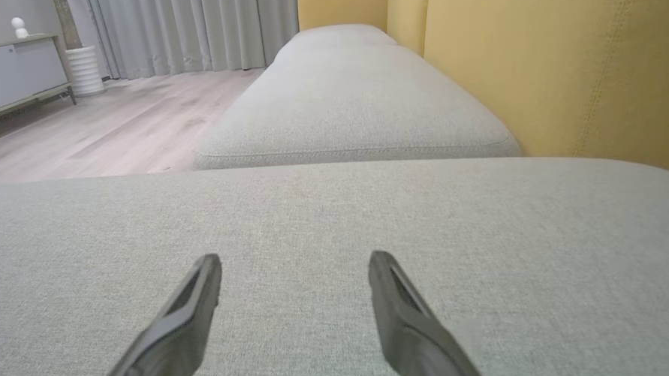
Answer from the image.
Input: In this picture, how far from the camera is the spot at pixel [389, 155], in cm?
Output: 60.6 centimeters
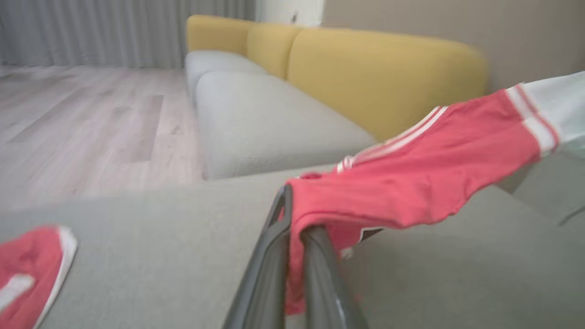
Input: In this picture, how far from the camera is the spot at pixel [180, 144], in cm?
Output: 128.3 centimeters
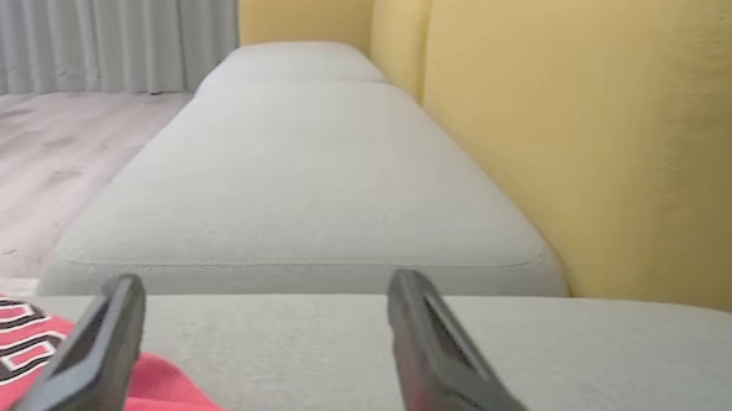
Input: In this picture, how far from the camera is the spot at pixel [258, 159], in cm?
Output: 82.8 centimeters
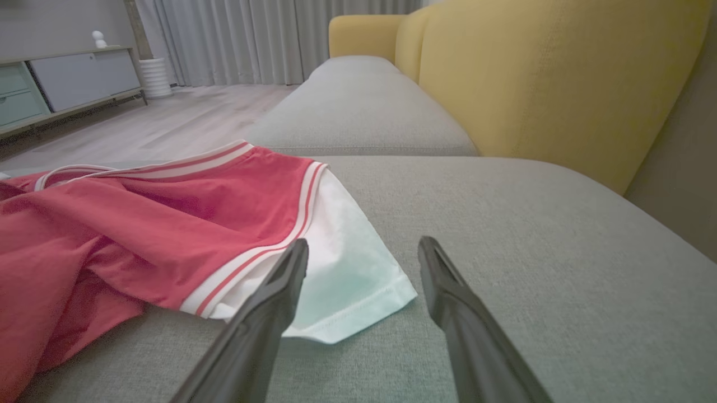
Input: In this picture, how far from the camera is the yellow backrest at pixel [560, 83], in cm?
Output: 47.5 centimeters
